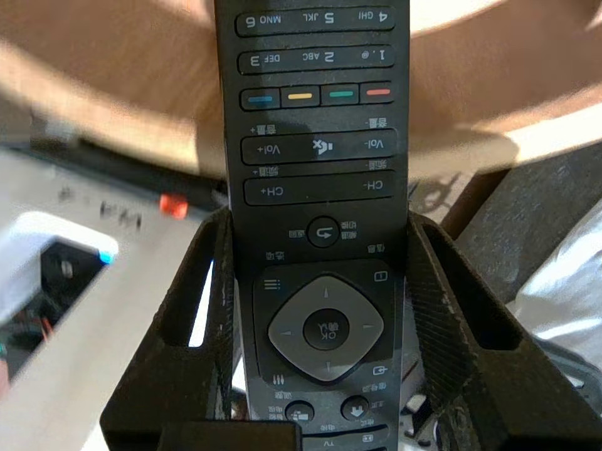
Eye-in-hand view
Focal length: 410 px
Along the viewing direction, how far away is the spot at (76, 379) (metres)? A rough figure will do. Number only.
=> 0.18
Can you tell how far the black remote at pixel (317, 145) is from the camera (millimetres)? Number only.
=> 99
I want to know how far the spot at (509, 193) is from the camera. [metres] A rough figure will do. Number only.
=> 0.66
